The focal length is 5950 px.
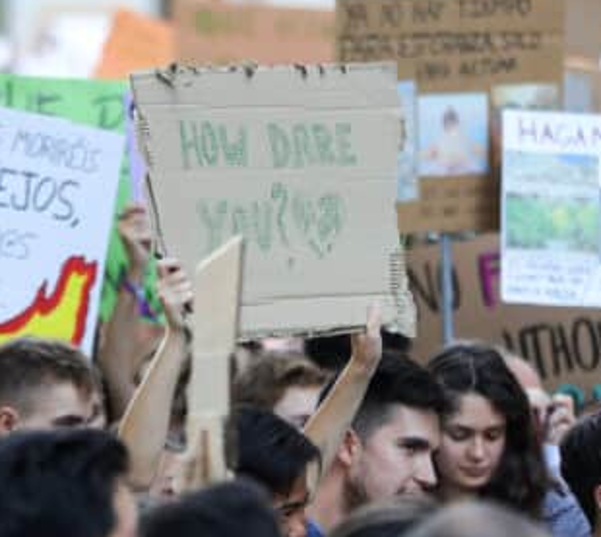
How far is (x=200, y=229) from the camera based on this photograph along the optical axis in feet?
44.0

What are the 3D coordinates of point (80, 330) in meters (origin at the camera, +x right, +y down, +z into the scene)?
(-0.57, 0.16, 15.48)

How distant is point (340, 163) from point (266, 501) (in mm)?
5608

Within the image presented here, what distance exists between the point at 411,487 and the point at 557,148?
3.92 m

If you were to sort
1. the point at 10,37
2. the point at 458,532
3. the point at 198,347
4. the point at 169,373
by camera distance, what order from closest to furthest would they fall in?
the point at 458,532, the point at 198,347, the point at 169,373, the point at 10,37

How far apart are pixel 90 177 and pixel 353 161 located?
1706 millimetres

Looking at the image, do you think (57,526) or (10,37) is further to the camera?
(10,37)

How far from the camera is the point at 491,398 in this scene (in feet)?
42.8

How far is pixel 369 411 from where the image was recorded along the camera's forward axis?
1252cm

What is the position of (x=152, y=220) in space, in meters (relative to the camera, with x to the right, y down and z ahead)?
(-0.33, -0.11, 13.37)

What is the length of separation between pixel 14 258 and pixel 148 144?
2188 mm

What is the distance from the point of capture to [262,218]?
1358cm

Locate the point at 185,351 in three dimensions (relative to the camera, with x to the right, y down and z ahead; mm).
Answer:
(-236, 170, 12149)

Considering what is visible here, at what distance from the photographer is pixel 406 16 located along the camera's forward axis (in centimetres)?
1738

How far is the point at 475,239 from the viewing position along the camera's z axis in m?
17.2

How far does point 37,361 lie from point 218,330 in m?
2.52

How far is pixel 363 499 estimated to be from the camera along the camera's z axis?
1248 cm

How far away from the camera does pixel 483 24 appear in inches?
693

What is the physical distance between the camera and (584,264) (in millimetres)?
16119

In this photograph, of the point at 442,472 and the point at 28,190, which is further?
the point at 28,190

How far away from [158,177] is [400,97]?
2.45 meters

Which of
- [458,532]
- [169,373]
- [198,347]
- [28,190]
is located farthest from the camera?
[28,190]
